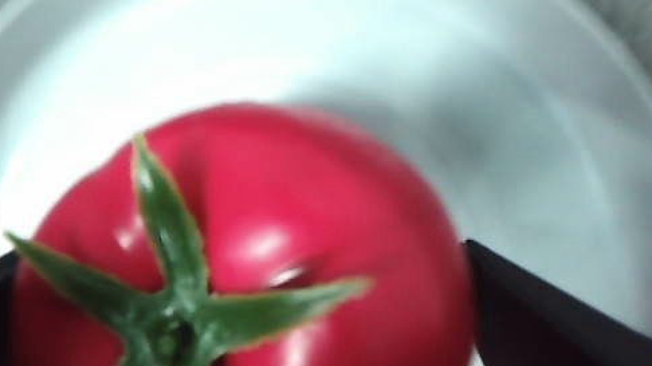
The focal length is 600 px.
Whether the white plate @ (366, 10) is to the gripper's right. Write 1 for yes and 0 for no. 1
How far does the TCP still need to travel forward to reach the level of the white plate in centimetres? Just the number. 4.9
How far is the tomato laterally from where the fingertips are in centimetres? 0.6 to the right
